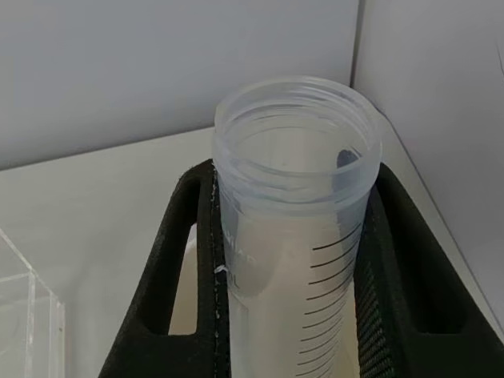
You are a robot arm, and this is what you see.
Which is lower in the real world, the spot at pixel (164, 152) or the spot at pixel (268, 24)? spot at pixel (164, 152)
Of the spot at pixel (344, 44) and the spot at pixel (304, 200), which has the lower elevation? spot at pixel (344, 44)
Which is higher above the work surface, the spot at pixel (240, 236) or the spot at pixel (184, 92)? spot at pixel (240, 236)
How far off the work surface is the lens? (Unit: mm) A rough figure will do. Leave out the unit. 228
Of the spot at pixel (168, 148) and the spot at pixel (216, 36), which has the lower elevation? spot at pixel (168, 148)
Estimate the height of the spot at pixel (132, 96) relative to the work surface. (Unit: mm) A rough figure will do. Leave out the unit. 22
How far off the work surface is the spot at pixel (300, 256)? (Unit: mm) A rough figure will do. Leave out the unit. 133
